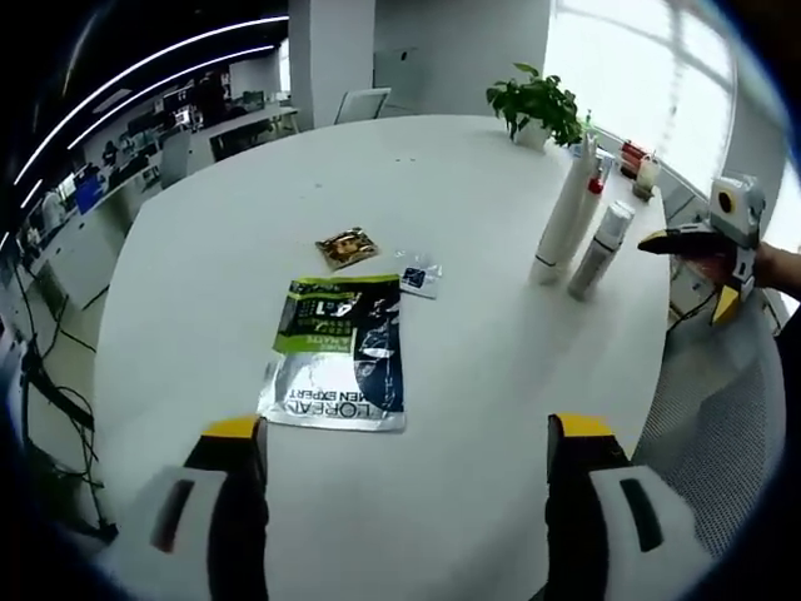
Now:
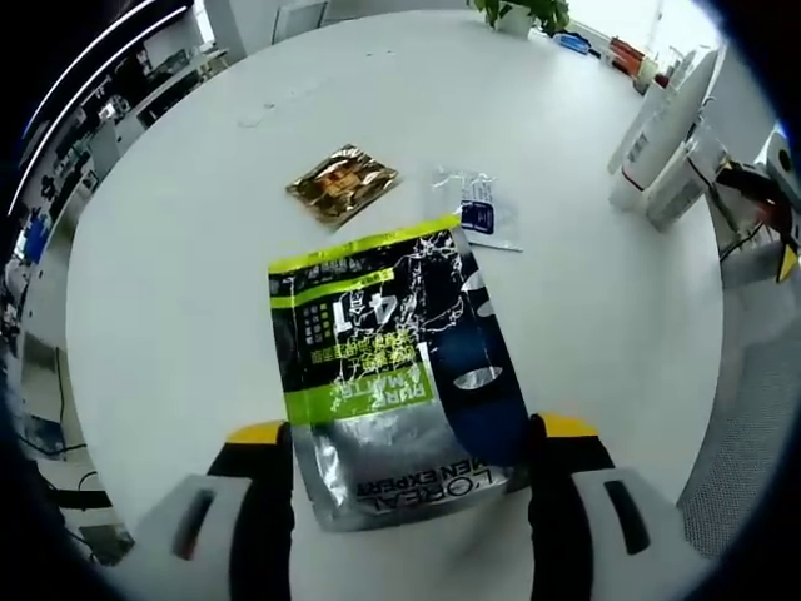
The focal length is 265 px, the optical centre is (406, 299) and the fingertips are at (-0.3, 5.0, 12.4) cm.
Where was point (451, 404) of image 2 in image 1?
[358, 360]
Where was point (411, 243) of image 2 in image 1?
[368, 284]
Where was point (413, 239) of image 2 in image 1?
[370, 282]
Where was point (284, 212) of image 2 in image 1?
[311, 255]
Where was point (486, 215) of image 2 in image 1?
[419, 277]
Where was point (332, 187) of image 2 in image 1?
[341, 248]
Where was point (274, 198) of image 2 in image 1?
[306, 247]
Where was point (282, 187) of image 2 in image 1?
[313, 242]
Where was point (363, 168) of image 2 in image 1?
[361, 242]
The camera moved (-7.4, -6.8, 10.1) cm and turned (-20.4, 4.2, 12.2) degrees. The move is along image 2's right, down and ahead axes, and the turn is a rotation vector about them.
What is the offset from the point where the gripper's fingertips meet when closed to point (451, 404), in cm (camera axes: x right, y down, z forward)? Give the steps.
Match in image 1: (358, 360)
Lens distortion: small
Corrected for the turn = (358, 360) rotated by (20.4, -4.2, -12.2) degrees = (343, 276)
Disparity in y = 276 - 404 = -128 px
Pixels from centre = 276 - 299 = -23 px
Depth = (focal length · move down - pixels from centre · move ahead) / disparity = (265 · (-6.8) - (-23) · 10.1) / (-128) = (-1802 - (-232.3)) / (-128) = -1569.7 / (-128) = 12.3 cm
Right of the camera ≈ 2.3 cm
Down from the camera ≈ 5.2 cm
From the fingertips = (right, down, depth) - fingertips = (2.3, 5.2, 12.3) - (-0.3, 5.0, 12.4) = (2.6, 0.2, -0.1) cm
Would the fingertips close on that exact spot? maybe
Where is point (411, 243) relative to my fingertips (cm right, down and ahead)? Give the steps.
Match in image 1: (368, 284)
Lens distortion: small
Corrected for the turn = (368, 284) rotated by (20.4, -4.2, -12.2) degrees = (330, 195)
Disparity in x = 330 - 411 = -81 px
Pixels from centre = 330 - 406 = -76 px
Depth = (focal length · move right - pixels from centre · move ahead) / disparity = (265 · (-7.4) - (-76) · 10.1) / (-81) = (-1961 - (-767.6)) / (-81) = -1193.4 / (-81) = 14.7 cm
Right of the camera = (x - centre x) · depth / focal length = (411 - 406) · 14.7 / 265 = 0.3 cm
Down from the camera = (y - centre y) · depth / focal length = (243 - 299) · 14.7 / 265 = -3.1 cm
From the fingertips = (right, down, depth) - fingertips = (0.3, -3.1, 14.7) - (-0.3, 5.0, 12.4) = (0.6, -8.1, 2.3) cm
Would the fingertips close on that exact spot? no
